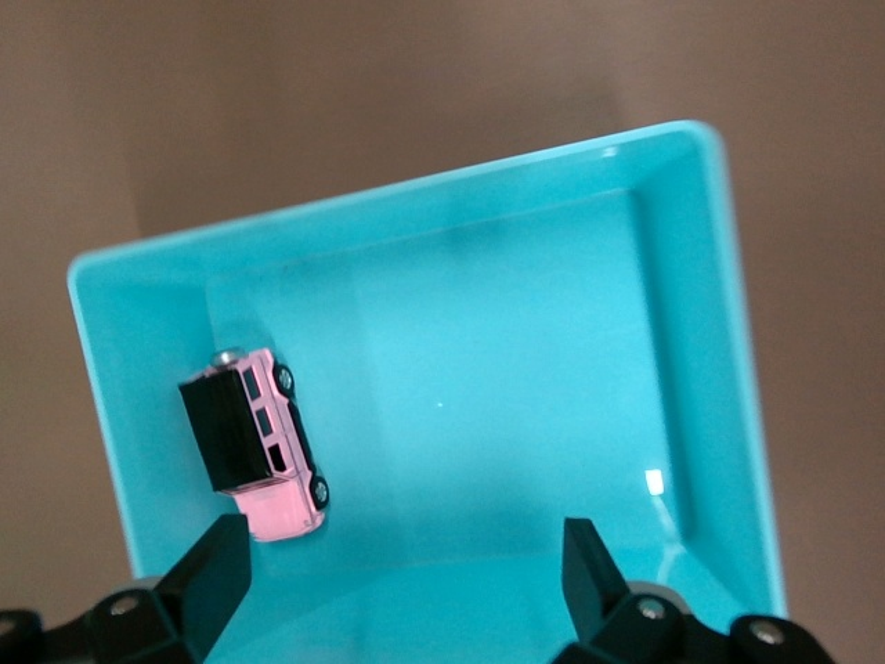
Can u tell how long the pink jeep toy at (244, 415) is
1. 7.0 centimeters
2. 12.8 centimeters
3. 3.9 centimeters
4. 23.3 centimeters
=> 2
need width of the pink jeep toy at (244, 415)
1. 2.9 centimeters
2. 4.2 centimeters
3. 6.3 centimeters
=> 3
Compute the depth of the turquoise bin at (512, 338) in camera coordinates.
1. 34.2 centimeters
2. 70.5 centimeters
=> 1
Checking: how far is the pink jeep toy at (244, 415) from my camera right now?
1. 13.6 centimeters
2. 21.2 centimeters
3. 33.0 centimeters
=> 3
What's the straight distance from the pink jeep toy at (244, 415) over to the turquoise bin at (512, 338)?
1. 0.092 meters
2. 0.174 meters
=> 2
